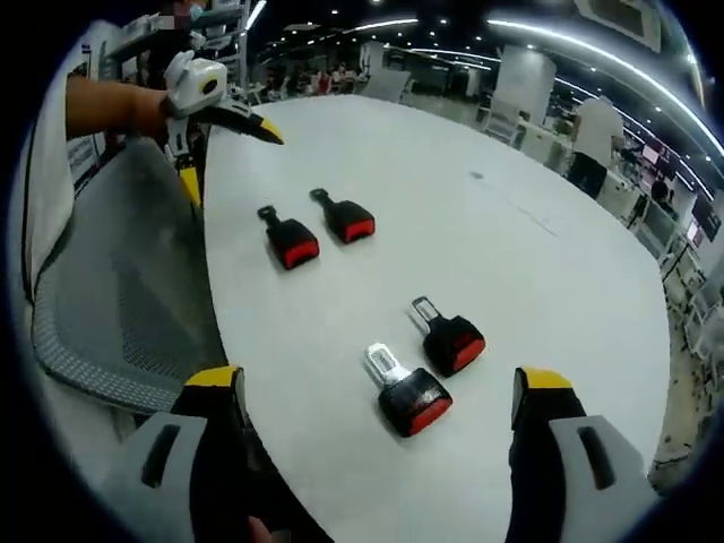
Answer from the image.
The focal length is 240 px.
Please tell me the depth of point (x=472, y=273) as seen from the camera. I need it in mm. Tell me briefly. Looks like 338 millimeters.
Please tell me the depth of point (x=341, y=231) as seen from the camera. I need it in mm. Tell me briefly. Looks like 352 millimeters.
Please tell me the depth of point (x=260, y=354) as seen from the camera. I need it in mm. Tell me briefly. Looks like 221 millimeters.
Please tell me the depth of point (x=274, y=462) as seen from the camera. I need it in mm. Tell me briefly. Looks like 143 millimeters.
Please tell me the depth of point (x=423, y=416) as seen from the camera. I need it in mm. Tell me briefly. Looks like 168 millimeters.
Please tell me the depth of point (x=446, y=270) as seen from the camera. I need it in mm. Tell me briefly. Looks like 337 millimeters.
